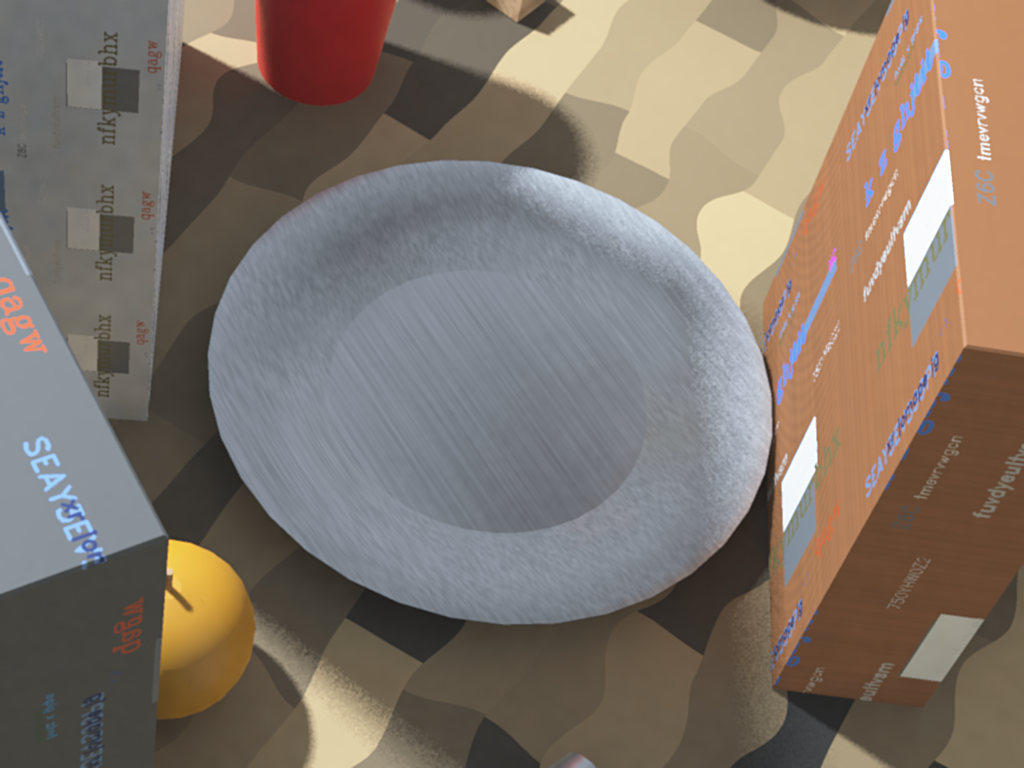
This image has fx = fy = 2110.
**Question:** What is the depth value of the plate at (x=490, y=392)?
**Answer:** roughly 82.2 cm

**Question:** Quick one: depth of the surface at (x=63, y=233)?
**Answer:** roughly 70.3 cm

**Question:** what depth is the surface at (x=225, y=430) at
**Answer:** roughly 77.4 cm

**Question:** What distance separates the plate at (x=490, y=392) from the surface at (x=225, y=430)?
**Answer:** roughly 10.9 cm

